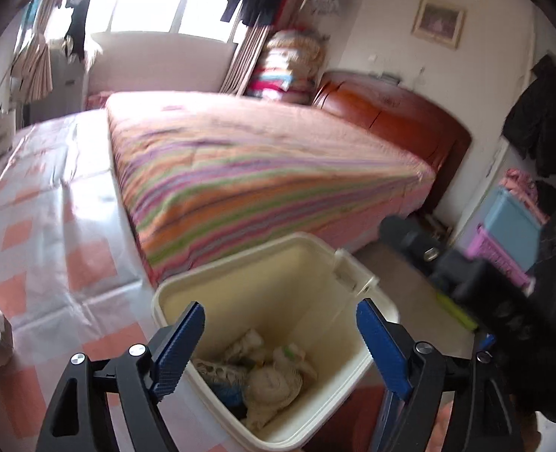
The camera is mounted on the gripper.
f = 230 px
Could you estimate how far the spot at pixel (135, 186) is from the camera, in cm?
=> 33.7 centimeters, roughly.
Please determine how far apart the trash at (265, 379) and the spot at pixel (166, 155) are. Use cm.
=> Just about 41.7 centimeters.
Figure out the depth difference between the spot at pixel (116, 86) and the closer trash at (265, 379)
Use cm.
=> 139.2 centimeters farther.
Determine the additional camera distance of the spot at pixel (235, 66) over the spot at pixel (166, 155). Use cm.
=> Estimated 193.1 centimeters.
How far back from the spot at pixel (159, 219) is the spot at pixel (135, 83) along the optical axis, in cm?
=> 151.3 centimeters.
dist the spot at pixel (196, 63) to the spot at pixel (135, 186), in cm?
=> ~267.5 centimeters
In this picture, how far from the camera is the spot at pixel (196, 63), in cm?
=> Its depth is about 211.7 centimeters.
